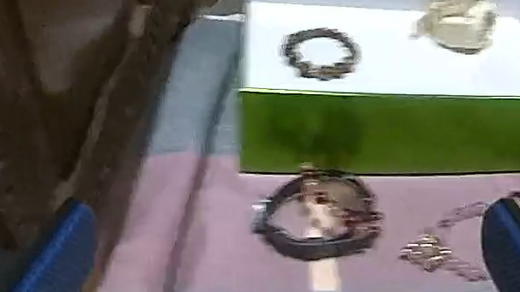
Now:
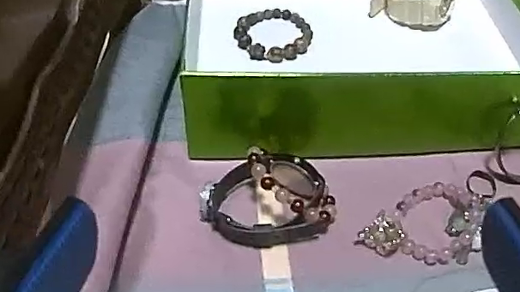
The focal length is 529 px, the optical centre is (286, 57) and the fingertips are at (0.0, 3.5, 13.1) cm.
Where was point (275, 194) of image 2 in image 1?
[326, 209]
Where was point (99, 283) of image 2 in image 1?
[154, 289]
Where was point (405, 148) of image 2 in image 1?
[447, 168]
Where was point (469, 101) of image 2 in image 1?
[509, 124]
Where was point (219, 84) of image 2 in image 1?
[269, 100]
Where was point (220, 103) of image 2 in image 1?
[270, 118]
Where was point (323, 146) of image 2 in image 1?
[370, 164]
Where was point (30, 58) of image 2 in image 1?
[93, 68]
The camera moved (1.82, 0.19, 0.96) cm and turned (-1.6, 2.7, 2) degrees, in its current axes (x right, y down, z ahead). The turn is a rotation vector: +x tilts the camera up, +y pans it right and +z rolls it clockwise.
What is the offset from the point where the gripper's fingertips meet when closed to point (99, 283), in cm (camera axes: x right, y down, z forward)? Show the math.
Same point in image 1: (154, 289)
Lens distortion: too large to triangulate
Depth ≈ 22.5 cm
Right of the camera ≈ -8.9 cm
Down from the camera ≈ 10.8 cm
Offset = (right, down, depth) - fingertips = (-8.9, 10.8, 22.5) - (0.0, 3.5, 13.1) = (-8.9, 7.3, 9.4) cm
Between the fingers? no
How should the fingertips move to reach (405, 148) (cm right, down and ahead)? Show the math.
Same point in image 1: (447, 168)
Lens distortion: too large to triangulate
Depth ≈ 33.5 cm
Right of the camera ≈ 7.8 cm
Down from the camera ≈ 6.0 cm
Offset = (right, down, depth) - fingertips = (7.8, 6.0, 33.5) - (0.0, 3.5, 13.1) = (7.8, 2.5, 20.4) cm
Between the fingers? no
